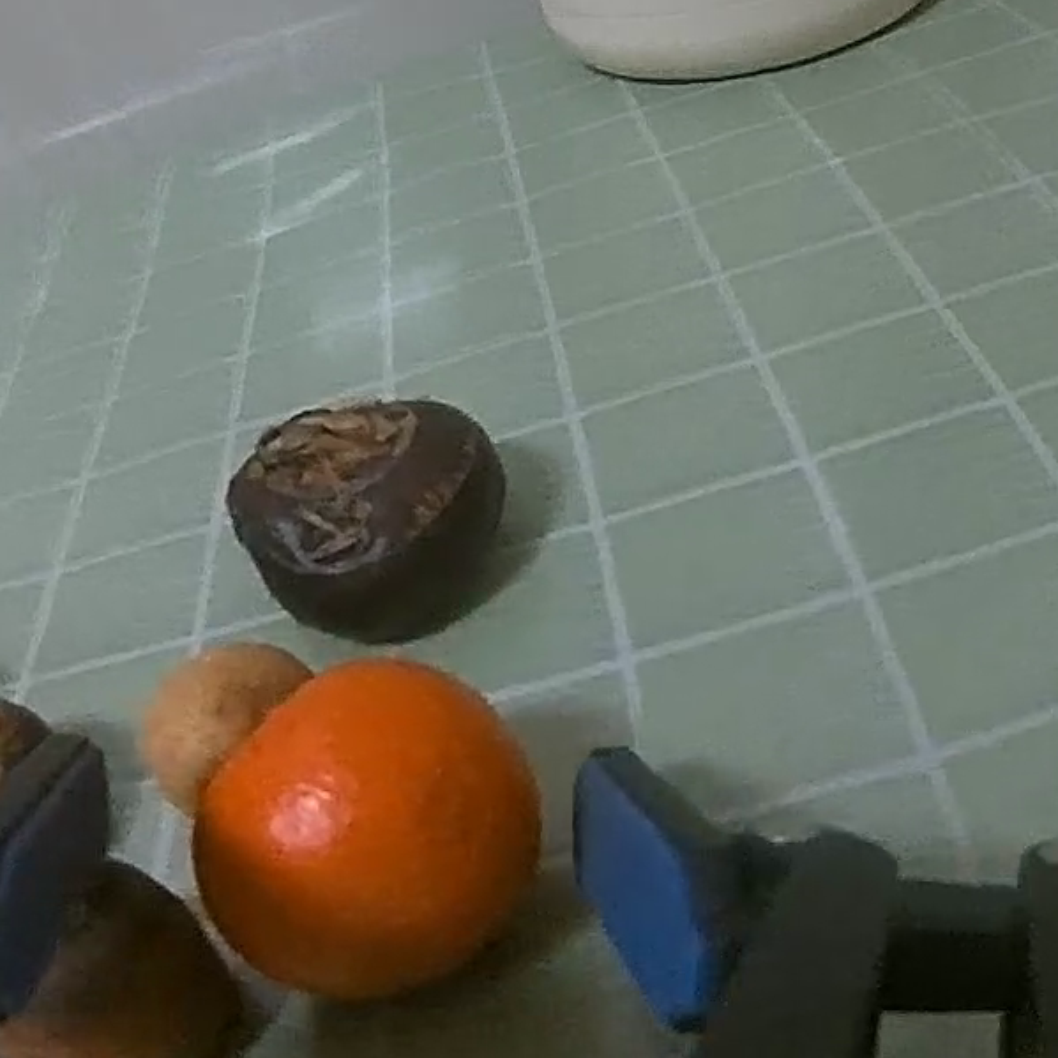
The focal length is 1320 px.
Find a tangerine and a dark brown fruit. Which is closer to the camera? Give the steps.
Tangerine: pixel (370, 838), depth ≈ 14.0 cm
Dark brown fruit: pixel (370, 511), depth ≈ 20.9 cm
Comparison: 14.0 < 20.9
Closer to the camera: tangerine
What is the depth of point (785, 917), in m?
0.080
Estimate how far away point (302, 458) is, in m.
0.218
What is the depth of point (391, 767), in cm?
14.3
